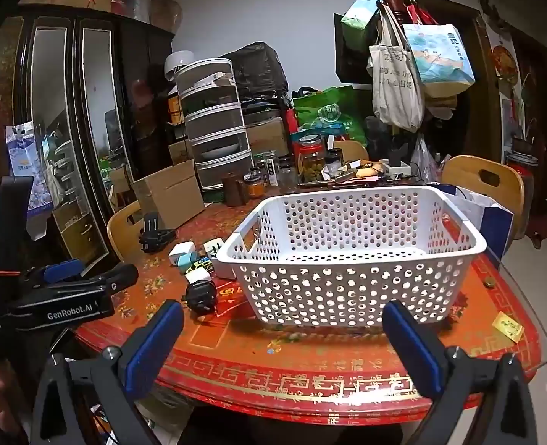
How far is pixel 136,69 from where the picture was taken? 0.998 m.
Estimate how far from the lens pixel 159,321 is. 0.088 m.
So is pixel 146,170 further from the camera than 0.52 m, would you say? Yes.
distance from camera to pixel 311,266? 0.219 m.
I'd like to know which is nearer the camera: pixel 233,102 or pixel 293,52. Pixel 233,102.
